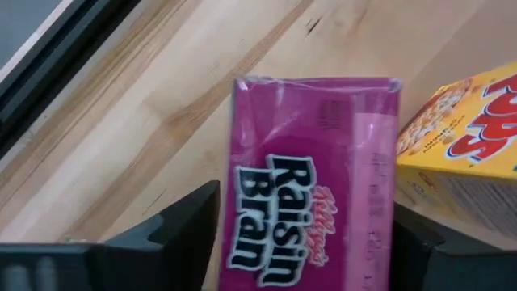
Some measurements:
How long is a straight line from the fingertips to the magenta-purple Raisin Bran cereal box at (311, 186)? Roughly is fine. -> 0.05m
